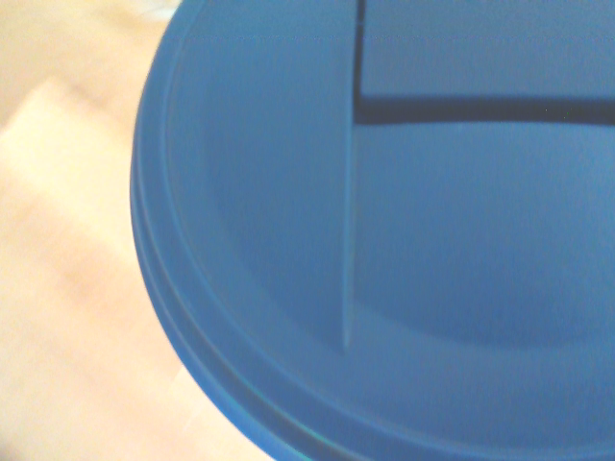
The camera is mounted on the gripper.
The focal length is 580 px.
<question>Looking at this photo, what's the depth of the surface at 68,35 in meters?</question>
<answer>Approximately 0.388 meters.</answer>
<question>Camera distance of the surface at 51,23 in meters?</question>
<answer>Approximately 0.391 meters.</answer>
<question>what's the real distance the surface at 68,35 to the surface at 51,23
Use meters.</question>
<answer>Approximately 0.016 meters.</answer>
